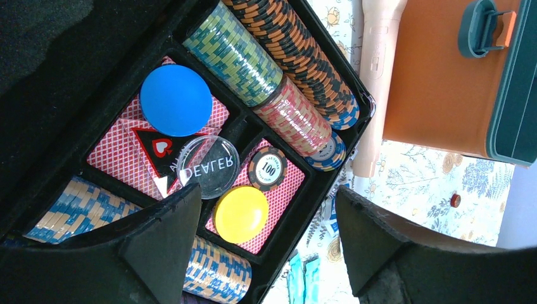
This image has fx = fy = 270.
Suppose the blue disc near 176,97 gets packed so it sits right over the chip near 267,167. In the photo, does the blue disc move left or right?
right
Setting something down next to the chip near 267,167 but not between the chip near 267,167 and the blue disc, which side of the chip near 267,167 should it go, left or right?
right
Would the camera flash's light be weaker by the time it reached the teal packet near 295,277 than at the blue disc?
yes
